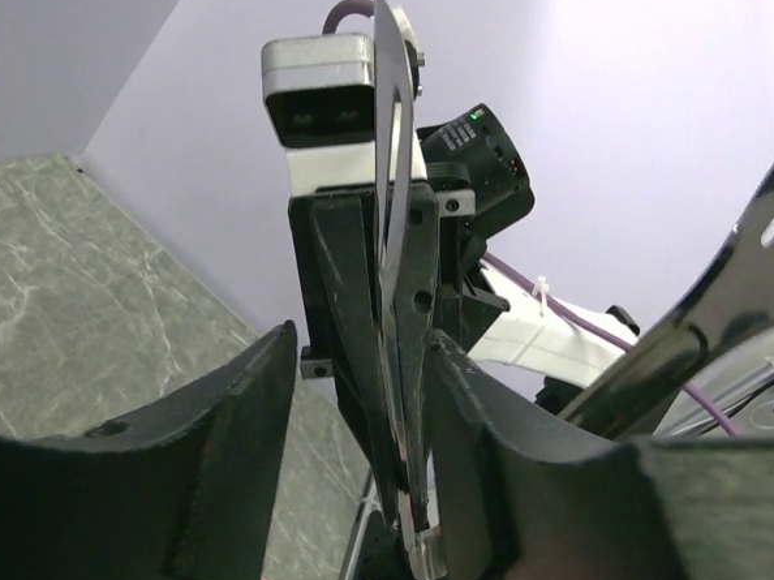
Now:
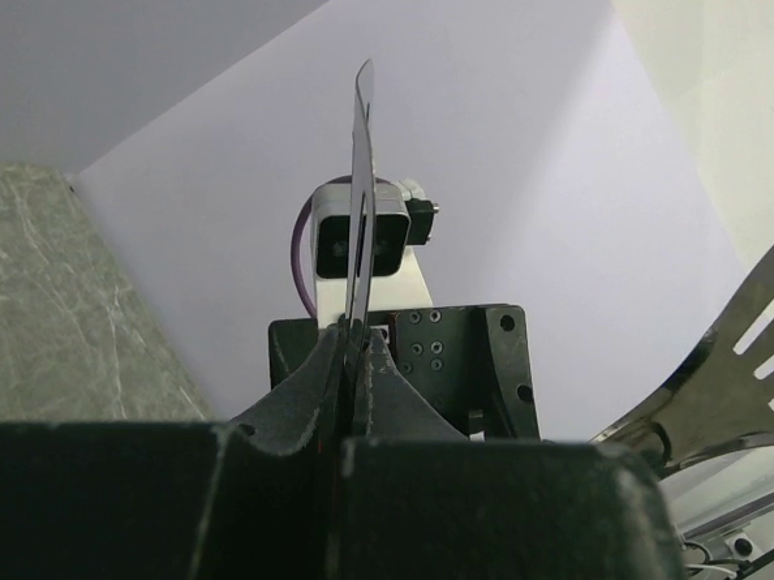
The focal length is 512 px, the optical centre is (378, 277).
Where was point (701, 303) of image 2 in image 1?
[771, 108]
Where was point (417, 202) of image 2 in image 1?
moved
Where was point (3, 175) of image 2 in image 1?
[4, 173]
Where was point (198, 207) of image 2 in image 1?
[199, 154]
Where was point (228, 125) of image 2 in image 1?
[200, 60]
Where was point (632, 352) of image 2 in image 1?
[693, 186]
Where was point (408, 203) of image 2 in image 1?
moved
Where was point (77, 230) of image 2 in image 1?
[93, 207]
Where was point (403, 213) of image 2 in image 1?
moved
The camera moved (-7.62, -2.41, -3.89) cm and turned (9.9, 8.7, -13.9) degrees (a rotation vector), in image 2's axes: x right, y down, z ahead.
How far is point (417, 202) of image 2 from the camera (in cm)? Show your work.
In image 1: it moved, so can't triangulate
Depth by eye: about 23.4 cm
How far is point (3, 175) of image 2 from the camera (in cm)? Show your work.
In image 1: (4, 173)
Lens distortion: small
Without the rotation = (4, 173) rotated by (-9.9, -8.7, 13.9) degrees = (-82, 151)
Shift in x = -82 - 3 = -85 px
Pixels from centre = -82 - 378 = -460 px
Depth = (focal length * move right - pixels from centre * move ahead) / shift = (512 * (-7.62) - (-460) * (-3.89)) / (-85) = (-3901.44 - 1789.4) / (-85) = -5690.84 / (-85) = 67.0 cm
